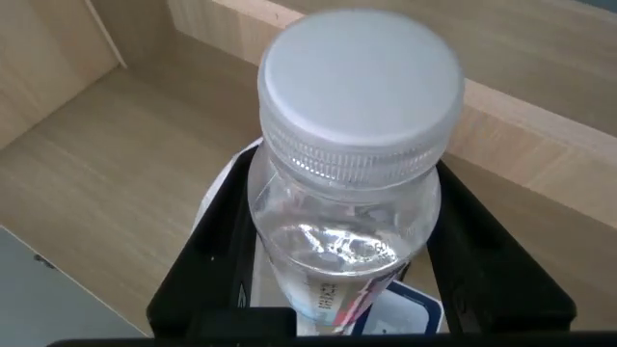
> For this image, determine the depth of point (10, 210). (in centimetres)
45.7 cm
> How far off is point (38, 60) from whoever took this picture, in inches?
19.5 in
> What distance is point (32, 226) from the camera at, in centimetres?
44.6 cm
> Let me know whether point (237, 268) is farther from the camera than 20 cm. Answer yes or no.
no
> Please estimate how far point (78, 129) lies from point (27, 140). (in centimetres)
8.0 cm
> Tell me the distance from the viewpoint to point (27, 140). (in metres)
0.520 m
